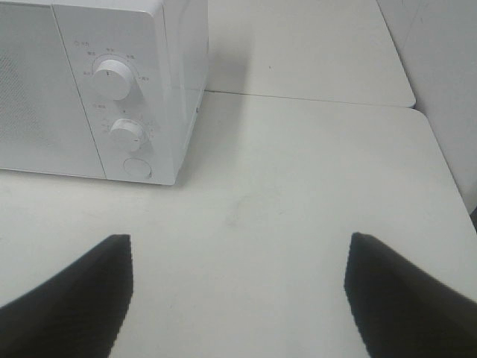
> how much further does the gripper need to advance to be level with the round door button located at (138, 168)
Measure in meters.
Around 0.33 m.
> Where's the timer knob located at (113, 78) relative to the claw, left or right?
Left.
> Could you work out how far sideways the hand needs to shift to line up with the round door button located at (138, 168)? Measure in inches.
Left by 5 in.
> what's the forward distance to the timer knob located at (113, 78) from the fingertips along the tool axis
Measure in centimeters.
Around 27 cm.
